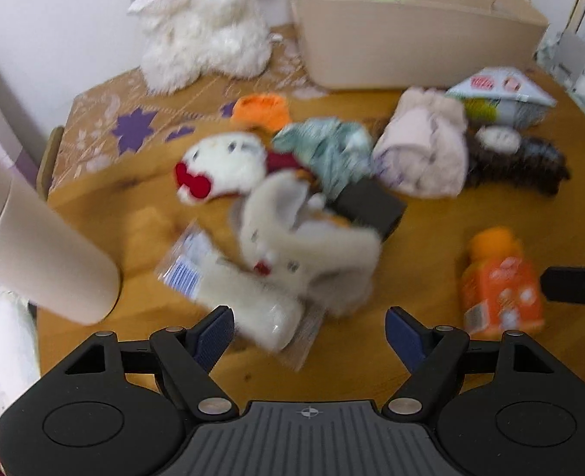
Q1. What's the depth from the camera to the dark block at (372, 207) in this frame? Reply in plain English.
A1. It's about 0.221 metres away.

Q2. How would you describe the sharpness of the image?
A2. The image is noticeably blurry, with speckled streaks of light across the objects.

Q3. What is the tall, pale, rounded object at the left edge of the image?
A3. A cream-coloured tumbler or cup

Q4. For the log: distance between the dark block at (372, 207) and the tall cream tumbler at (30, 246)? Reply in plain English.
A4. They're about 0.229 metres apart.

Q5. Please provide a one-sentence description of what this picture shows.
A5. The picture shows a wooden surface cluttered with assorted small items, including crumpled cloths, packets and an orange object, with a dark gripper in the foreground.

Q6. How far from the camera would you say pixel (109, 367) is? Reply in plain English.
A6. 0.072 metres, roughly.

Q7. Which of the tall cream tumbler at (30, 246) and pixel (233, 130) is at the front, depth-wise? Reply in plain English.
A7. Looks like the tall cream tumbler at (30, 246).

